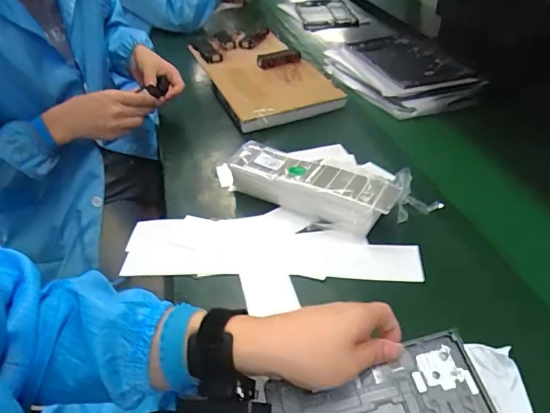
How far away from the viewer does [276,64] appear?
0.97 meters

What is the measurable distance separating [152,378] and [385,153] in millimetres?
543

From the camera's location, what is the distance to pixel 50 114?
2.313 feet

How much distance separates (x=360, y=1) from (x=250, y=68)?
2.423 ft

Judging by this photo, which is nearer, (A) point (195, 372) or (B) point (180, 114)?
(A) point (195, 372)

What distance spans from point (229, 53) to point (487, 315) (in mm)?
921

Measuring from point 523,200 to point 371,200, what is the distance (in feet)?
0.97

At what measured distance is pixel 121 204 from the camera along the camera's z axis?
0.96 meters

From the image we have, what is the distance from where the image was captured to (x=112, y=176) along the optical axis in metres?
0.94

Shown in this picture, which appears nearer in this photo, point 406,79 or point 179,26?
point 406,79

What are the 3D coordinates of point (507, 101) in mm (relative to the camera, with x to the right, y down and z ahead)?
(471, -213, 884)

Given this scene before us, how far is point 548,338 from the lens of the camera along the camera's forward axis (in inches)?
17.00

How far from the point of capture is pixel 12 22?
67.8 cm

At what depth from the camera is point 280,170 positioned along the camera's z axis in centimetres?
62.4

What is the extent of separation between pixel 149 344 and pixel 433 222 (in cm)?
40.6

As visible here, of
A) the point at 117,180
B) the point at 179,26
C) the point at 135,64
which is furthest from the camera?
the point at 179,26

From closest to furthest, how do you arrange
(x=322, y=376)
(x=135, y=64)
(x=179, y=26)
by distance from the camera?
(x=322, y=376)
(x=135, y=64)
(x=179, y=26)

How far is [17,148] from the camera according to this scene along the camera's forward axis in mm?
700

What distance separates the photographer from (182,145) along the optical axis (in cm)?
81.2

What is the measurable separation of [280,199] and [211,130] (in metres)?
0.30

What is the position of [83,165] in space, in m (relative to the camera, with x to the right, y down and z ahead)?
(-0.378, -0.081, 0.864)

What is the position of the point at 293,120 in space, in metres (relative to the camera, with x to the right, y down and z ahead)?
(0.035, -0.160, 0.813)

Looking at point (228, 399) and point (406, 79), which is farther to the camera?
point (406, 79)
